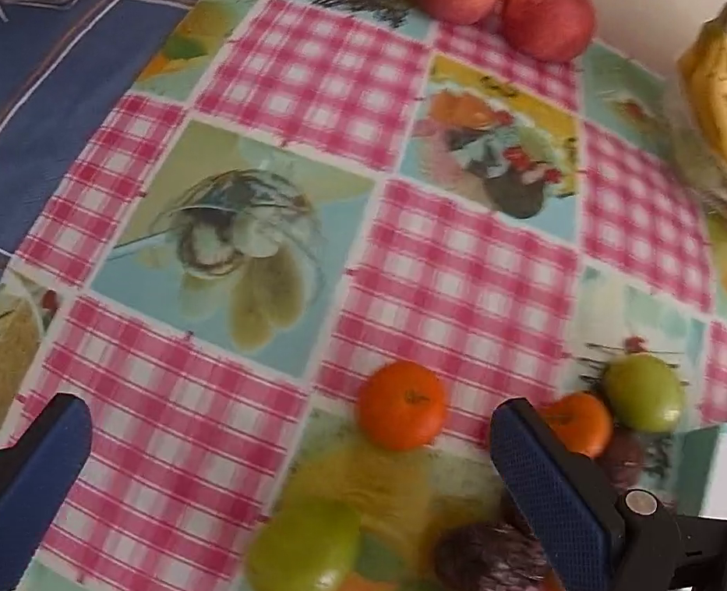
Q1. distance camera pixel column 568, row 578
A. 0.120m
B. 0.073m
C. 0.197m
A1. B.

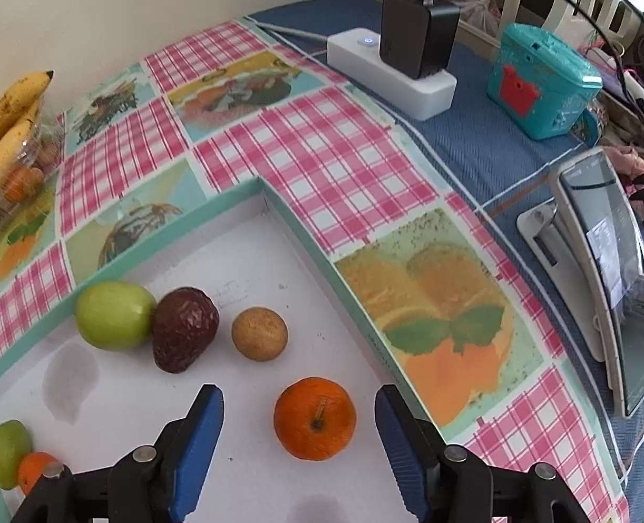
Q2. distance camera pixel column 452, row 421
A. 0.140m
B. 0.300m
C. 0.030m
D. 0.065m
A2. A.

